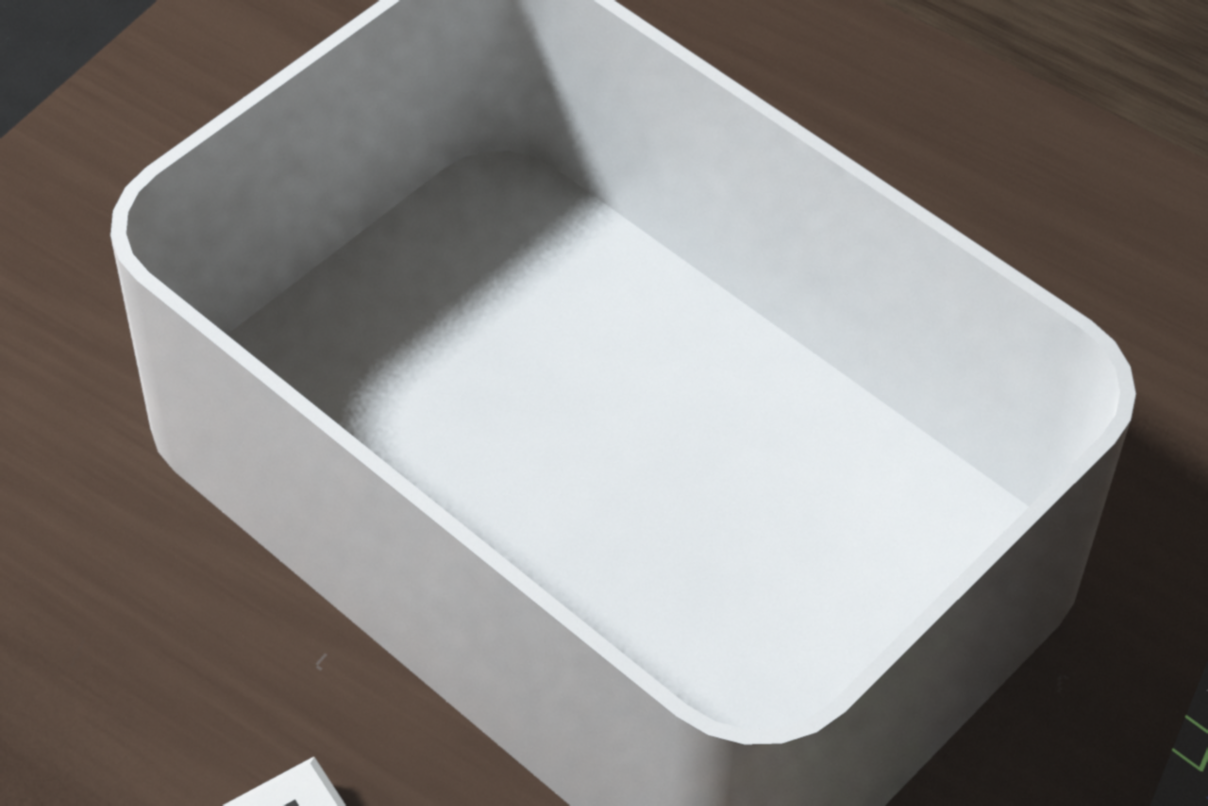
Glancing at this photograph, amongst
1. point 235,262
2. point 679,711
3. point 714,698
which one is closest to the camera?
point 679,711

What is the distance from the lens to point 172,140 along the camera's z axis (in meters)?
0.699

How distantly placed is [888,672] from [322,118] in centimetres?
20.8

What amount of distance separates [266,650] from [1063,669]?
186mm

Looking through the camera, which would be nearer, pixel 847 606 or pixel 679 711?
pixel 679 711

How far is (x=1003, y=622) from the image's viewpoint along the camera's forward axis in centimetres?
57.0

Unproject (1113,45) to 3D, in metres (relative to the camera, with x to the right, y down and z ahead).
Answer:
(0.182, -0.128, 0.928)

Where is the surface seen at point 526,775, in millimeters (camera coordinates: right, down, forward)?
(-18, 84, 586)

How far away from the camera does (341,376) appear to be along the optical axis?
0.649 m

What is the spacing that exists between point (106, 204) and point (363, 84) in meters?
0.090

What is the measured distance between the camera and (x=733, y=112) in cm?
61.6

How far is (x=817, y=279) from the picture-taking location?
63.4cm

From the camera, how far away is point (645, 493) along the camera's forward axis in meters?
0.629

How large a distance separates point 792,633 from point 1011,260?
133mm

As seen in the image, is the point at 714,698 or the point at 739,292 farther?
the point at 739,292

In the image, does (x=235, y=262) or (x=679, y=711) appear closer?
(x=679, y=711)

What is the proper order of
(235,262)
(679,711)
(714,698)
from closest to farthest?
(679,711) → (714,698) → (235,262)

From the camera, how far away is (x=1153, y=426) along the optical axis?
64.8cm

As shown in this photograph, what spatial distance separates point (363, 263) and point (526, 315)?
0.045m

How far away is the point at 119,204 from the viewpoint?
58.8 cm

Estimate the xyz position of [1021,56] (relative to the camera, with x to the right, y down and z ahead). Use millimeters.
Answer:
(154, -128, 959)

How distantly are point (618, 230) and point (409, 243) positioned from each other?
0.055 metres

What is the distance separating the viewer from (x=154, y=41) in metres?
0.721
